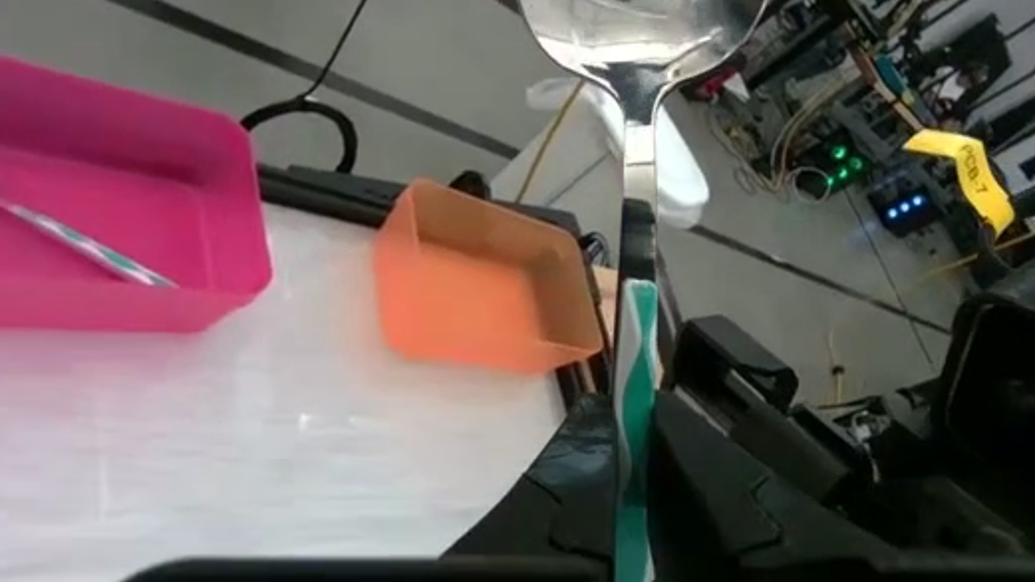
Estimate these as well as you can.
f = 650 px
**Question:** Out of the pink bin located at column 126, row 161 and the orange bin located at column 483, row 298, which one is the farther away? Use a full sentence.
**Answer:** Between the orange bin located at column 483, row 298 and the pink bin located at column 126, row 161, the one that lies farther from the camera is the orange bin.

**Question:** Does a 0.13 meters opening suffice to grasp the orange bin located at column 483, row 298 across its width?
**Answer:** No.

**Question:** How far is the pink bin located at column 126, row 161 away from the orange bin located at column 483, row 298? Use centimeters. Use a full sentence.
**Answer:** As the crow flies, the pink bin located at column 126, row 161 to the orange bin located at column 483, row 298 is 28.6 centimeters.

